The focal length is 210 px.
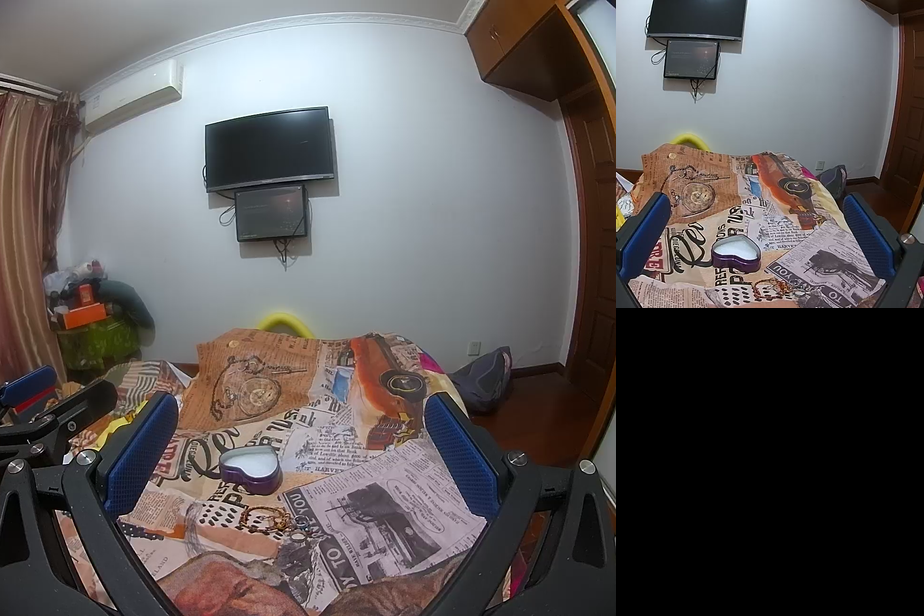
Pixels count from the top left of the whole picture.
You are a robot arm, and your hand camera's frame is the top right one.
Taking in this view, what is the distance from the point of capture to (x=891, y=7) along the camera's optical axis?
153.6cm

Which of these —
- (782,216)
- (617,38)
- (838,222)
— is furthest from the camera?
(617,38)

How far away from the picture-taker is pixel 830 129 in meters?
1.90

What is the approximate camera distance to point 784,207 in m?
0.76

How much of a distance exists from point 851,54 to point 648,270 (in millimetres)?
2092

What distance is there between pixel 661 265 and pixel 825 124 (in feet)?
5.78

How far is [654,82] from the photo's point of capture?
4.308 ft

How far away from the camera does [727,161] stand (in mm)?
1009

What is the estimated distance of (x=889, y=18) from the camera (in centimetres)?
171.3

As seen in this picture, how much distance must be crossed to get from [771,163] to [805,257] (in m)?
0.63

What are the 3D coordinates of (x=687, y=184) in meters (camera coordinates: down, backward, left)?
(0.121, -0.733, 0.310)

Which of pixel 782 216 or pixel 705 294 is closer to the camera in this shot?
pixel 705 294

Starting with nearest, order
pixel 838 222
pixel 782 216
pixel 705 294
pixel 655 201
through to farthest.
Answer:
pixel 655 201 → pixel 705 294 → pixel 782 216 → pixel 838 222

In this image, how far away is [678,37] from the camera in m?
1.22

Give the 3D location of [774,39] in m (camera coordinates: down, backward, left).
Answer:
(-0.907, -1.476, -0.046)

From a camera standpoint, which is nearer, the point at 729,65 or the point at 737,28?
the point at 737,28

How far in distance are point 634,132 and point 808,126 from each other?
58.20 inches

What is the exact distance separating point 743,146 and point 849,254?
1.37 m

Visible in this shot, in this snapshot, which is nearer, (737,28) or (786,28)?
(737,28)

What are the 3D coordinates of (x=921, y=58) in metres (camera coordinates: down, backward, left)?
(-0.905, -1.508, -1.560)

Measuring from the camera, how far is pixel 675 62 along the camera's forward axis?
4.119ft

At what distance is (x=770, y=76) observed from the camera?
5.147 feet

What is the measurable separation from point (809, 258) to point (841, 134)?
1.70 meters
